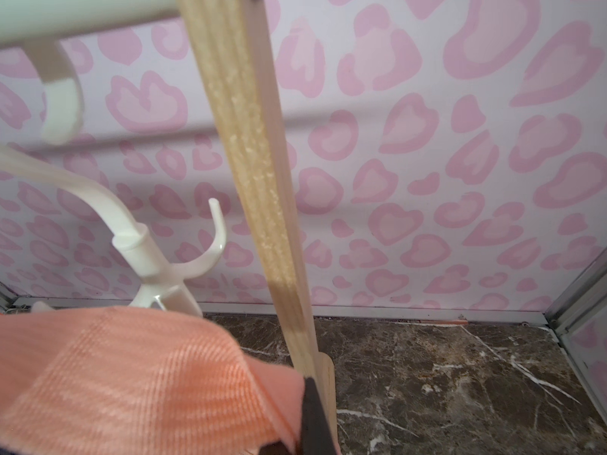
Operator: Report the depth value at the surface at (522,243).
Robot: Around 37.9 cm
Operator: depth of the surface at (410,161) relative to the surface at (144,235), how much more
Robot: Around 20.4 cm
Operator: What is the distance between the camera and the surface at (463,362)?
Robot: Around 41.3 cm
Operator: What's the distance to the surface at (551,196) from the camera position?
Robot: Around 32.8 cm
